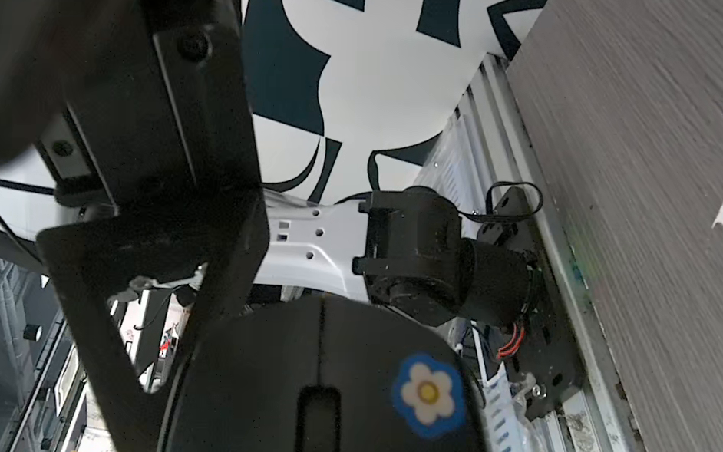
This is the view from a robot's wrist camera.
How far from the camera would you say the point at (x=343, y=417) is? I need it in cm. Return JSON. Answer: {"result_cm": 8.2}
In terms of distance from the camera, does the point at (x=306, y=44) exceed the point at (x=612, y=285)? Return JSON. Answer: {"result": true}
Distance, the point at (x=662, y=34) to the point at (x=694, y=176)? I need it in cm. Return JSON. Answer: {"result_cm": 11.4}
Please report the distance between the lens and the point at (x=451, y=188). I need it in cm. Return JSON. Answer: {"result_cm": 63.0}
